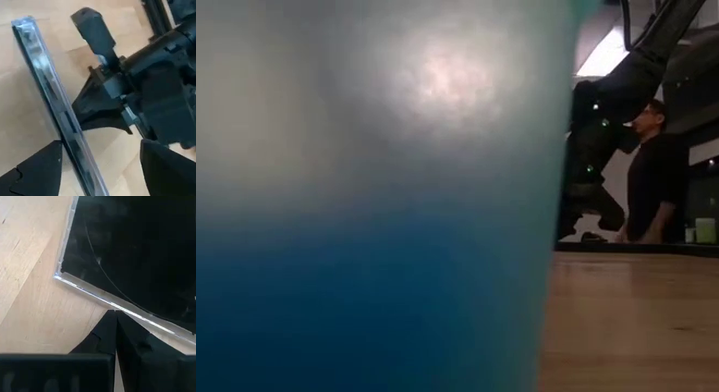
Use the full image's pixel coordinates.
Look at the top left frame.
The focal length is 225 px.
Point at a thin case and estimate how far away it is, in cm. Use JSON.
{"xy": [58, 115], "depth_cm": 12.2}
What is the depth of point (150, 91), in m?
0.179
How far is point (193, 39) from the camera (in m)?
0.182
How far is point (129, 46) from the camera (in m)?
0.441
